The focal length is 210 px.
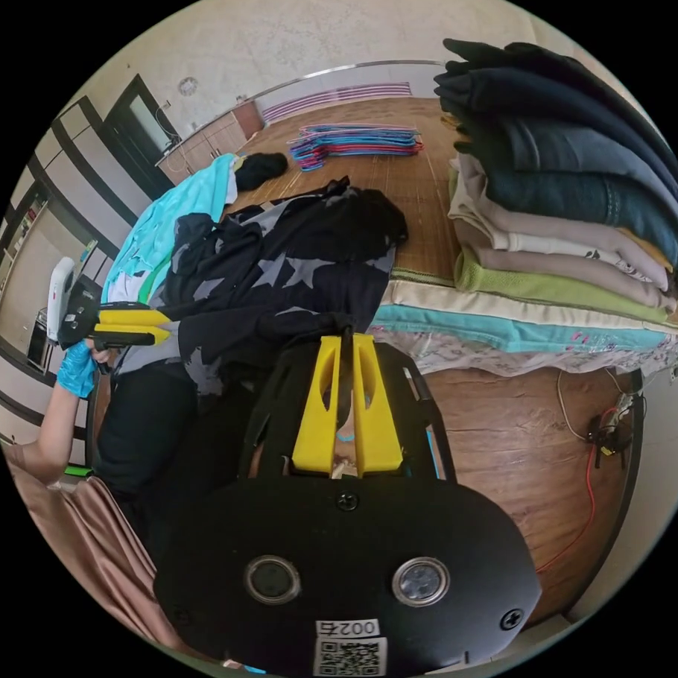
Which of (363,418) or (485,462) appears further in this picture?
(485,462)

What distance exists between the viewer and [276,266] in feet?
1.064

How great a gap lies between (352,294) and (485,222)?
21.2 cm

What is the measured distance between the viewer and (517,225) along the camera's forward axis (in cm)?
16.1

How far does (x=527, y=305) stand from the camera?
0.817 feet

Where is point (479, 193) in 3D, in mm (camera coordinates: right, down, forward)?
(198, -208, 210)

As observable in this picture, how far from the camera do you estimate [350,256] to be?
0.290m

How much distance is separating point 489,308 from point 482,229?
11.7 cm

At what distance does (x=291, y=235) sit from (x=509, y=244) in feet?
1.097

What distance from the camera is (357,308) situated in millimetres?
271

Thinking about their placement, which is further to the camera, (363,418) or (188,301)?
(188,301)

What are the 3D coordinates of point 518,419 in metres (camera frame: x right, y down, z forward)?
(0.752, 0.345, 0.637)

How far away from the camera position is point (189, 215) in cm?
39.6

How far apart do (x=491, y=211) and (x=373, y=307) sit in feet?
0.649

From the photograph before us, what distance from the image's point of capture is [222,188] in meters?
0.520

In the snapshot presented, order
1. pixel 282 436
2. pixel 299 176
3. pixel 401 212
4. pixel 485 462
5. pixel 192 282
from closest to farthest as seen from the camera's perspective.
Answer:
pixel 282 436
pixel 401 212
pixel 192 282
pixel 299 176
pixel 485 462

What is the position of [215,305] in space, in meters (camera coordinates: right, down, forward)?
(-0.226, -0.060, 0.341)

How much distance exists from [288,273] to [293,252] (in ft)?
0.118

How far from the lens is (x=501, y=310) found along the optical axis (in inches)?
10.12

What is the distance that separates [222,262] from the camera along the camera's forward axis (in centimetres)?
37.7

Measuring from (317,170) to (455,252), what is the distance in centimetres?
51.6

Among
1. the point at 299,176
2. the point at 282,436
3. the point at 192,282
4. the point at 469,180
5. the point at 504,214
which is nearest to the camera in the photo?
the point at 282,436

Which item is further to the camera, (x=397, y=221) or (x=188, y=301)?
(x=188, y=301)
